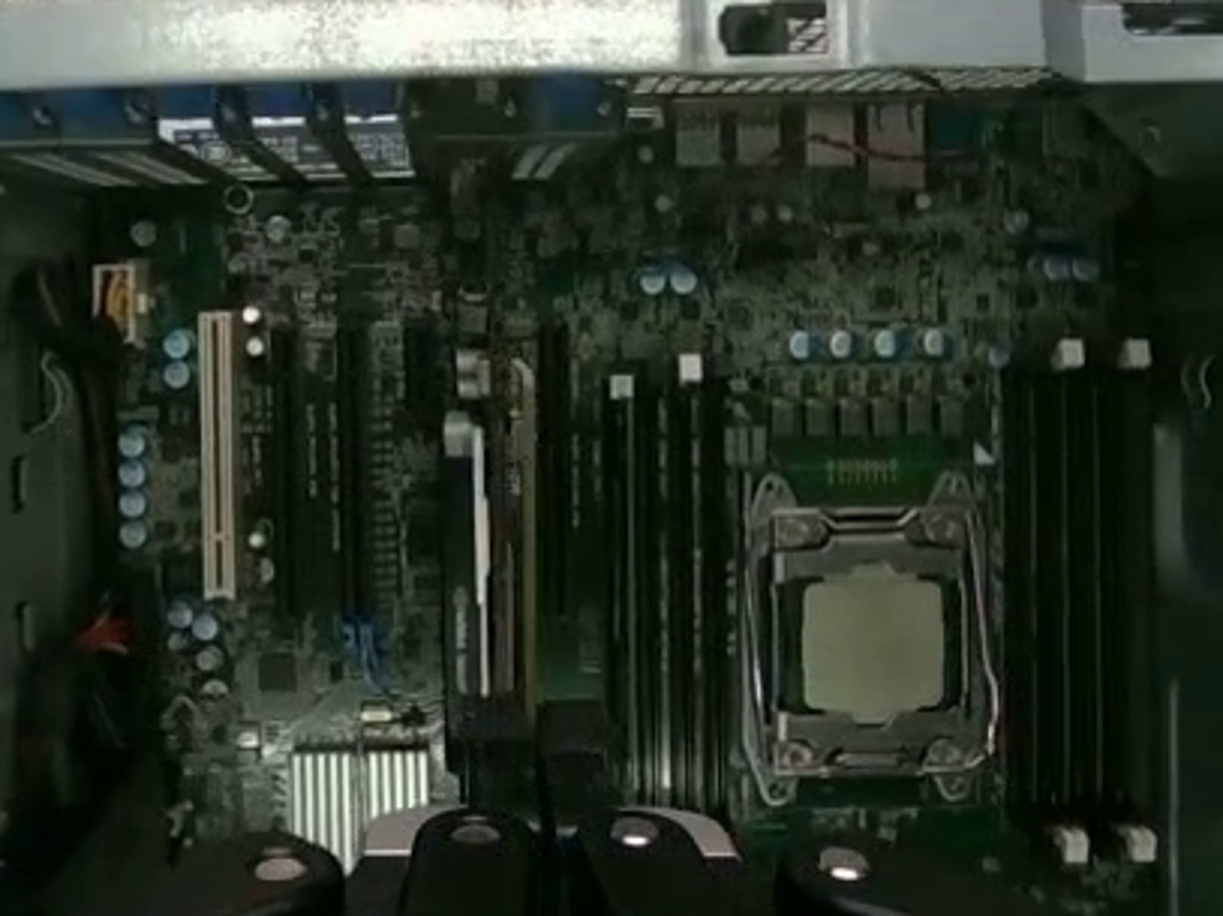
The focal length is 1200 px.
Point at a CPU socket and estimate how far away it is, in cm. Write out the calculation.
Location: (863, 602)
Edges: (866, 510), (870, 777)
Size in the image = sqrt((870 - 866)^2 + (777 - 510)^2) = 267 px
Real size ≈ 8.2 cm
Depth = focal length * real size / size in the image = 1200 * 8.2 / 267 = 36.9 cm
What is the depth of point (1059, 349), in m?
0.35
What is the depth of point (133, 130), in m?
0.26
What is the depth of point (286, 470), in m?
0.37
